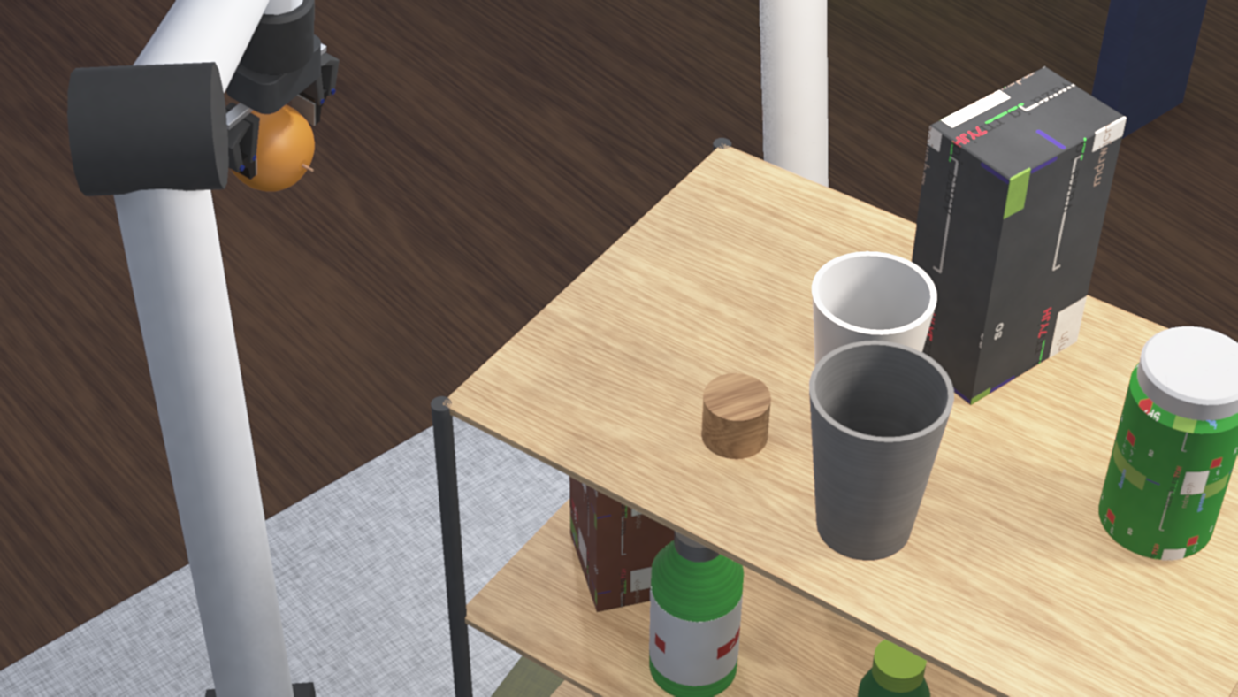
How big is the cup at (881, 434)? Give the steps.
Real size ≈ 11.8 cm
Opposite edges: (881, 341), (881, 558)
Size in the image = 558 − 341 = 217 px
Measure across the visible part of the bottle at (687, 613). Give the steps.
Real size ≈ 5.5 cm
Opposite edges: (650, 613), (740, 615)
Size in the image = √((740 − 650)² + (615 − 613)²) = 90 px
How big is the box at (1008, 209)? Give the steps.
Real size ≈ 19.6 cm
Opposite edges: (966, 402), (1039, 70)
Size in the image = √((1039 − 966)² + (402 − 70)²) = 340 px
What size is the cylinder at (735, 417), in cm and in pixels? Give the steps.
Real size ≈ 4.9 cm
Opposite edges: (733, 458), (738, 373)
Size in the image = √((738 − 733)² + (458 − 373)²) = 85 px
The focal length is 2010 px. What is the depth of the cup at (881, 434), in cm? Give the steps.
Depth = focal length × real size / size in the image = 2010 × 11.8 / 217 = 109.3 cm
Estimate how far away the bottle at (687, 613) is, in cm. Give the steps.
Depth = focal length × real size / size in the image = 2010 × 5.5 / 90 = 122.8 cm
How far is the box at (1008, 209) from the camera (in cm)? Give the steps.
Depth = focal length × real size / size in the image = 2010 × 19.6 / 340 = 115.9 cm
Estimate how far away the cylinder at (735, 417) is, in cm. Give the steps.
Depth = focal length × real size / size in the image = 2010 × 4.9 / 85 = 115.9 cm
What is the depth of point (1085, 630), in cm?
105.5
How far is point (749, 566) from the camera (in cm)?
109.0
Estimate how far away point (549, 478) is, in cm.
166.6
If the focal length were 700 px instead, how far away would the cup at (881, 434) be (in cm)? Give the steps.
Depth = focal length × real size / size in the image = 700 × 11.8 / 217 = 38.1 cm
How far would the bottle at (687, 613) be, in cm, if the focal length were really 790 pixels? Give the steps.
Depth = focal length × real size / size in the image = 790 × 5.5 / 90 = 48.3 cm
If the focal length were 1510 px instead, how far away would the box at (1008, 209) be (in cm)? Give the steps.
Depth = focal length × real size / size in the image = 1510 × 19.6 / 340 = 87.0 cm
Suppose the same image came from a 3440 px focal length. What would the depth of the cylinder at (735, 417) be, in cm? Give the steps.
Depth = focal length × real size / size in the image = 3440 × 4.9 / 85 = 198.3 cm
